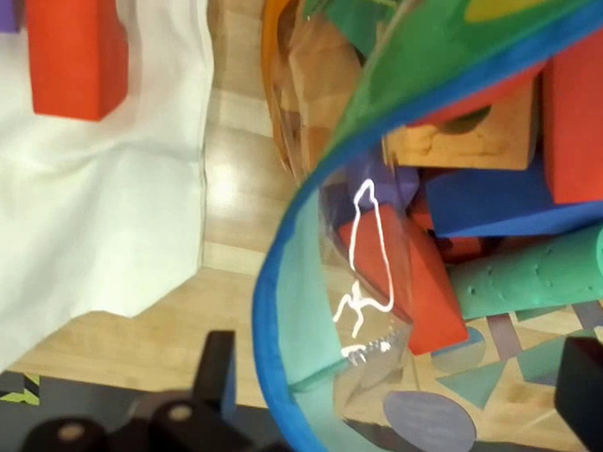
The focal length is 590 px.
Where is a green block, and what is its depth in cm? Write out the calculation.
Location: (542, 271)
Edge pixels: (540, 241), (558, 307)
Apparent size = √((558 − 540)² + (307 − 241)²) = 68 px
Real size ≈ 3.7 cm
Depth = focal length × real size ÷ apparent size = 590 × 3.7 ÷ 68 = 32.1 cm
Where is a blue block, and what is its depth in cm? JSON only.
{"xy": [589, 215], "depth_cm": 30.4}
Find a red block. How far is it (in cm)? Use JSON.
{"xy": [407, 278], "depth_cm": 34.6}
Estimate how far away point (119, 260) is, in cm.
48.6
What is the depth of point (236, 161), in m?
0.452
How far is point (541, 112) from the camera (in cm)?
28.0
